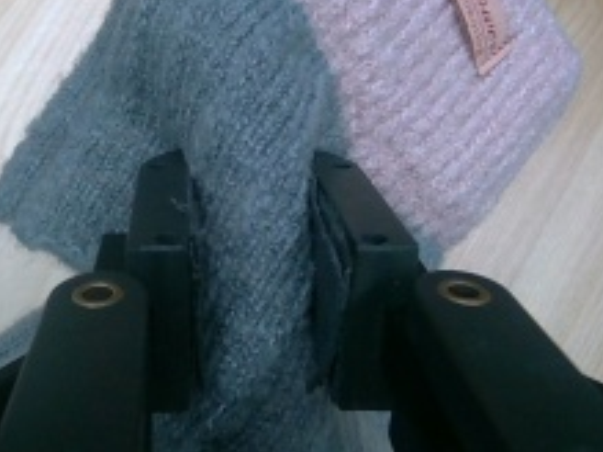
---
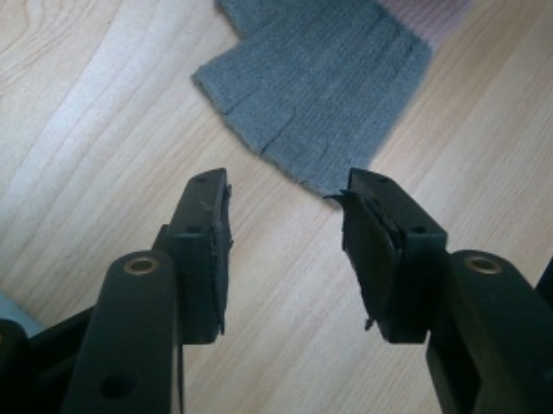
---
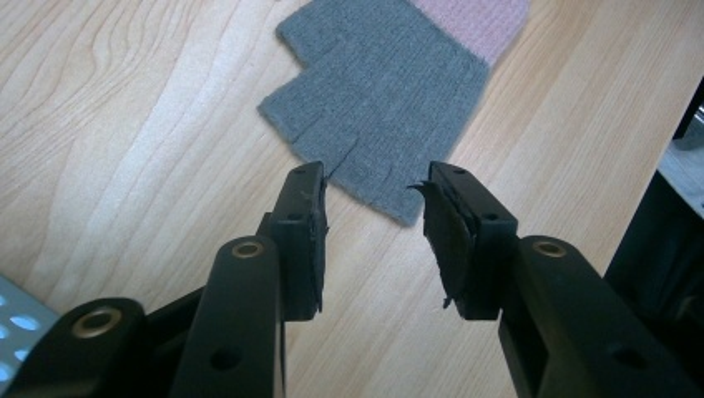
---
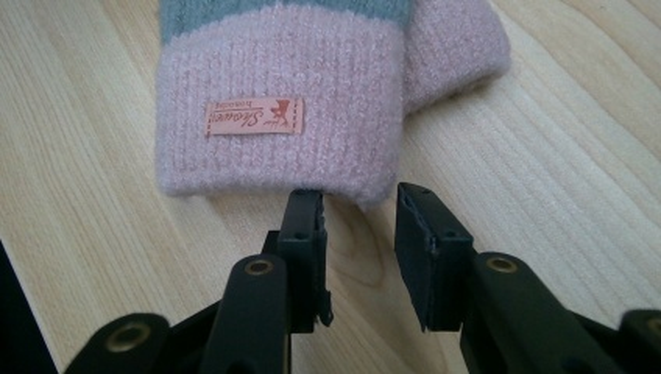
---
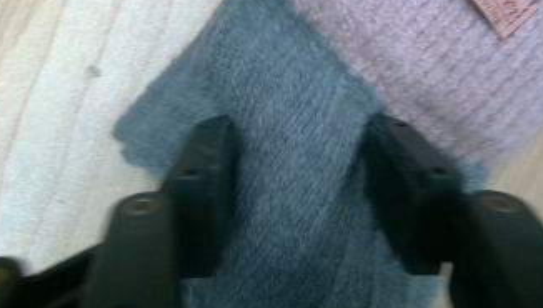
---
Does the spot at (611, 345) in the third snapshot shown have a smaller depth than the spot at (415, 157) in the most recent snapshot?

Yes.

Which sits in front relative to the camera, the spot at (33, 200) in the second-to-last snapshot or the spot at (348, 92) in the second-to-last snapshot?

The spot at (348, 92) in the second-to-last snapshot.

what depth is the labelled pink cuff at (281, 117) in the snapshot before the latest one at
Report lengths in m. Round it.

0.11 metres.

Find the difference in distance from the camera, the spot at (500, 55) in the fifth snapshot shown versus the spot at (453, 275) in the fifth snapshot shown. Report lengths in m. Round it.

0.03 metres.

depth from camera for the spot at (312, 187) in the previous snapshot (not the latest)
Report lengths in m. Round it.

0.10 metres.

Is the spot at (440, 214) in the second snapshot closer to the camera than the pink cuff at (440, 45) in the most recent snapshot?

No.

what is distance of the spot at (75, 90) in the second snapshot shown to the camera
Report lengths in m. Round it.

0.18 metres.

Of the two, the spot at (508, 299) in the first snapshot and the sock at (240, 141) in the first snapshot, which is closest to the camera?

The spot at (508, 299) in the first snapshot.

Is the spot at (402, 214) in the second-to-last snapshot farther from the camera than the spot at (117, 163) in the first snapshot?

No.

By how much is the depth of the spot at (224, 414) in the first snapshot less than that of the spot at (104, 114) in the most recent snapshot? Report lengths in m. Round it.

0.02 metres.

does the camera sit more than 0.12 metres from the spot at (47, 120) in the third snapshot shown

Yes.

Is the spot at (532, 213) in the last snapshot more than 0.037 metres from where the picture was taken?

Yes.

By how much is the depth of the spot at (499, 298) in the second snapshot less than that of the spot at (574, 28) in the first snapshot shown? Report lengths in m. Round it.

0.21 metres.

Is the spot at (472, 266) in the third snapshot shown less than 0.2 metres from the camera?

Yes.

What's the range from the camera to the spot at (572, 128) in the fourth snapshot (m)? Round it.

0.12 metres.

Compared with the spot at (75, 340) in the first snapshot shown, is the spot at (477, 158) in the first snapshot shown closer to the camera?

No.

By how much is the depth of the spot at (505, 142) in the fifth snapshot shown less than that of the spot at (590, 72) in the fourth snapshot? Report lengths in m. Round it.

0.02 metres.

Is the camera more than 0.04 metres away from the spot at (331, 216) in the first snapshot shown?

Yes.

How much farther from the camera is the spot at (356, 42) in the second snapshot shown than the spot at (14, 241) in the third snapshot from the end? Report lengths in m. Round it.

0.05 metres.

